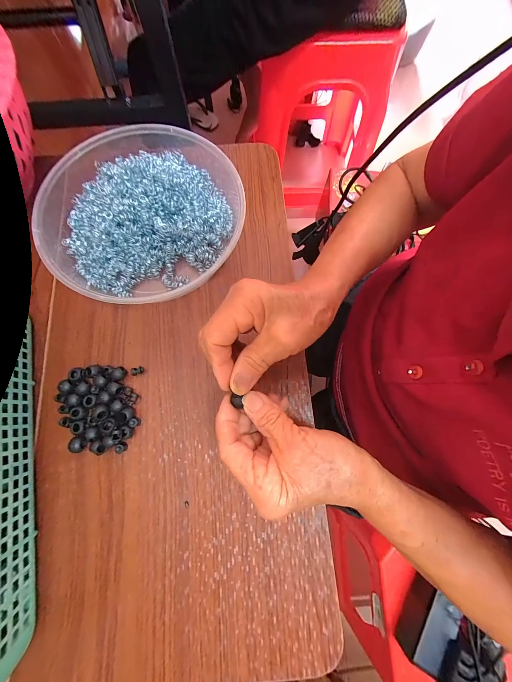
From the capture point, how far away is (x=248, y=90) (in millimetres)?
705

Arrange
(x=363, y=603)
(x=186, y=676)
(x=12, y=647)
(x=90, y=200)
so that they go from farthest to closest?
(x=363, y=603), (x=90, y=200), (x=186, y=676), (x=12, y=647)

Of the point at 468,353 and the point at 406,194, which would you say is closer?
the point at 468,353

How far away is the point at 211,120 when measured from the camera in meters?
1.19

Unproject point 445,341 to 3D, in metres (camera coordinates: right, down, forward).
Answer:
(0.155, 0.001, 0.202)

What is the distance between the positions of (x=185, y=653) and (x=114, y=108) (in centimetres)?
71.6

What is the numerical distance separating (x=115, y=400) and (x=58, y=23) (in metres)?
0.56

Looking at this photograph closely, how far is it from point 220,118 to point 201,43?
29.31 inches

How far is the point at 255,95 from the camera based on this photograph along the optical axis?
0.72 m

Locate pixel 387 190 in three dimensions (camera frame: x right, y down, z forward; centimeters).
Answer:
(13.0, -14.8, 24.5)

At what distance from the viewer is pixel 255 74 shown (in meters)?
0.64

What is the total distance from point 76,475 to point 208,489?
0.442 feet

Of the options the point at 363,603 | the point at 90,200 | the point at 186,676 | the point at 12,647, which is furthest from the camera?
the point at 363,603

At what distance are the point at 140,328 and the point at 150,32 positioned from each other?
1.284 feet

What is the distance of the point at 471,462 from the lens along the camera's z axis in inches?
7.30

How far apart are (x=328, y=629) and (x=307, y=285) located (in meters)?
0.30

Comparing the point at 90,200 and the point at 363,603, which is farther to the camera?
the point at 363,603

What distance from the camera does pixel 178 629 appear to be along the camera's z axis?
0.715 ft

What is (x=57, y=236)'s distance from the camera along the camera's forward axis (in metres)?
0.31

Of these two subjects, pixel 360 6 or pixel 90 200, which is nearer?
pixel 90 200

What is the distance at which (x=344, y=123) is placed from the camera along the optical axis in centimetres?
100.2

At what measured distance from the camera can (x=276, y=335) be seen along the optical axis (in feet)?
0.55

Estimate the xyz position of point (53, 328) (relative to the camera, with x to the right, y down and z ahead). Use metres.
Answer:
(-0.233, -0.015, 0.285)
